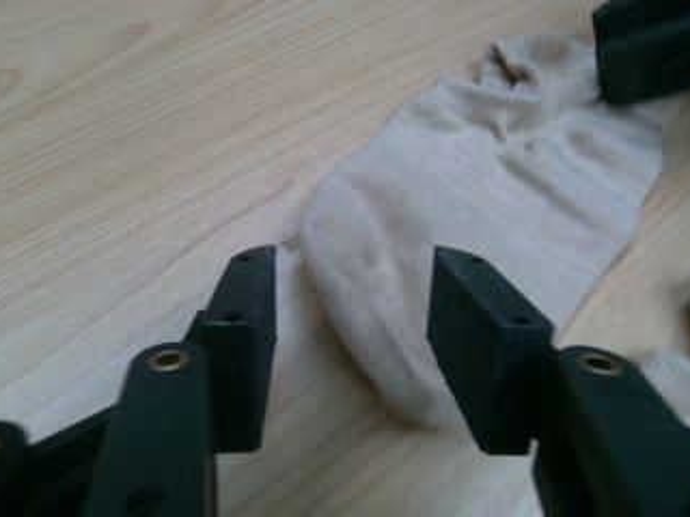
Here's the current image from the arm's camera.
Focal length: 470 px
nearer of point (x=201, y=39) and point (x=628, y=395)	point (x=628, y=395)
